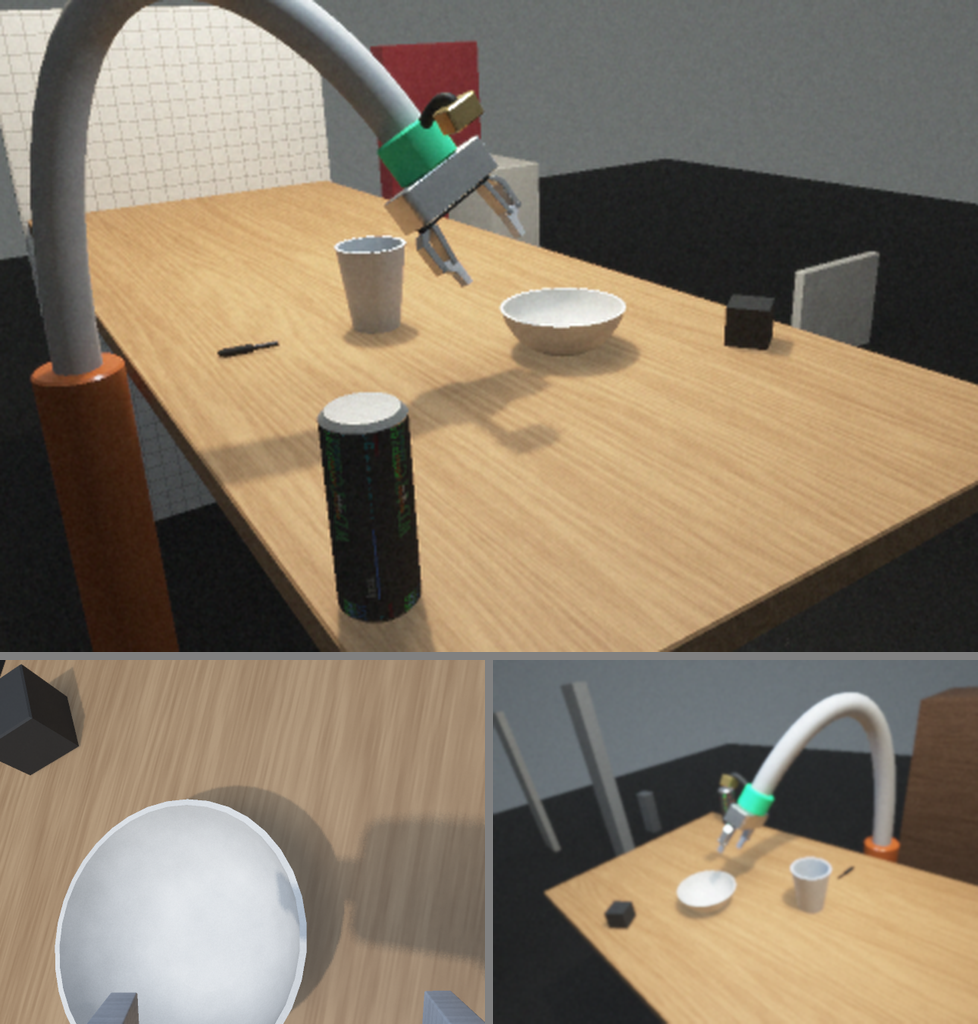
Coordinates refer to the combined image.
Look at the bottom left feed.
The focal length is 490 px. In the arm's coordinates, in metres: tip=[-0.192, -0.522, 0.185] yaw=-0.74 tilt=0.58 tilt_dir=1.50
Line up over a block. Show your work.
Block: pixel (33, 721)
Spot straight below the gripper: (351, 993)
Offset right in the picture ≈ -0.184 m
Offset up in the picture ≈ 0.167 m
Picture right, in the arm's axes = (cos(yaw), sin(yaw)) = (cos(-0.74), sin(-0.74)) = (0.738, -0.674)
Picture up, in the arm's axes = (-sin(yaw), cos(yaw)) = (0.674, 0.738)
Move = offset right × picture right + offset up × picture up = -0.184 × (0.738, -0.674) + 0.167 × (0.674, 0.738) = (-0.023, 0.247) m
Target = tip + move = (-0.192, -0.522) + (-0.023, 0.247) = (-0.215, -0.275) m
Distance to move = √((-0.023)² + 0.247²) = 0.248 m
Lined up already (within 0.02 m)? 0.248 ≥ 0.02, so no
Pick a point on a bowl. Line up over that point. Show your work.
Bowl: pixel (183, 920)
Spot straight below the gripper: (351, 993)
Offset right in the picture ≈ -0.092 m
Offset up in the picture ≈ 0.040 m
Picture right, in the arm's axes = (cos(yaw), sin(yaw)) = (cos(-0.74), sin(-0.74)) = (0.738, -0.674)
Picture up, in the arm's axes = (-sin(yaw), cos(yaw)) = (0.674, 0.738)
Move = offset right × picture right + offset up × picture up = -0.092 × (0.738, -0.674) + 0.040 × (0.674, 0.738) = (-0.041, 0.092) m
Target = tip + move = (-0.192, -0.522) + (-0.041, 0.092) = (-0.233, -0.430) m
Distance to move = √((-0.041)² + 0.092²) = 0.101 m
Lined up already (within 0.02 m)? 0.101 ≥ 0.02, so no
